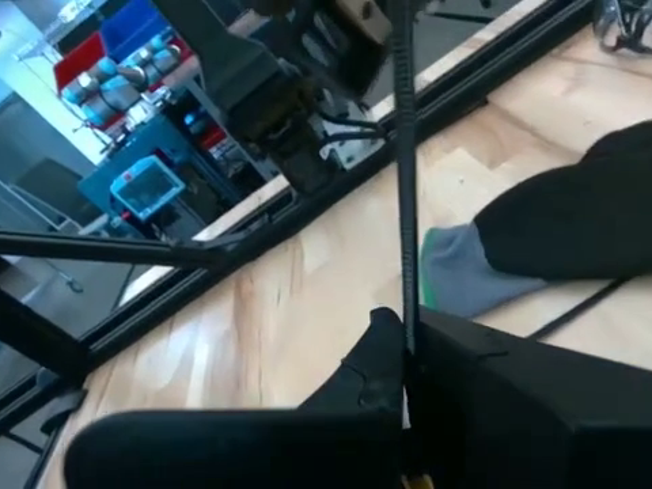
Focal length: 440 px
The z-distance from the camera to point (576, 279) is 18.0 cm.
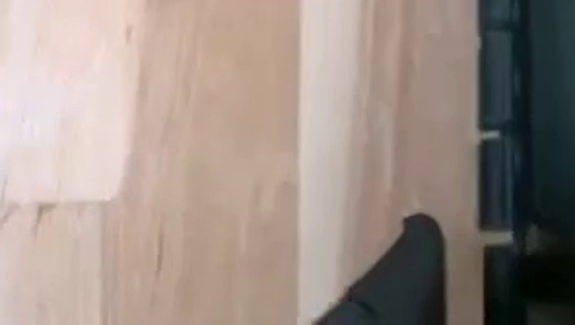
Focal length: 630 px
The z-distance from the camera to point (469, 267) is 12.5 cm.
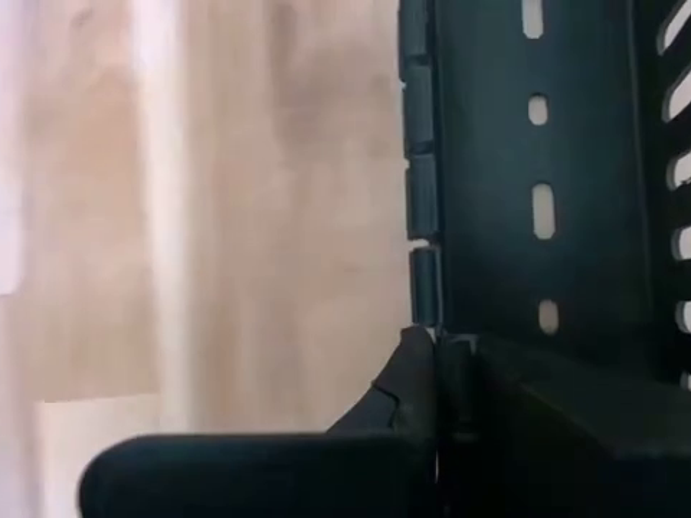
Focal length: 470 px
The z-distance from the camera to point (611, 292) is 10.5 cm.
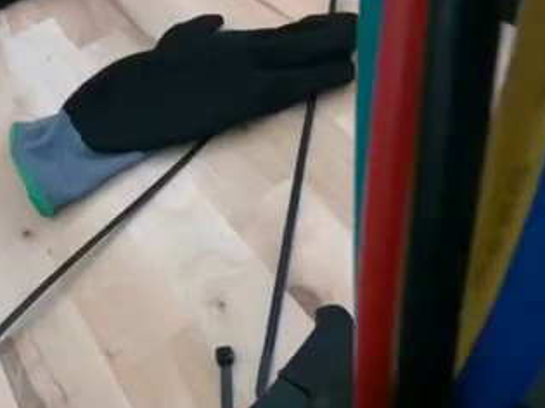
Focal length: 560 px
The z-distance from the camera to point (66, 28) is 43.9 cm.
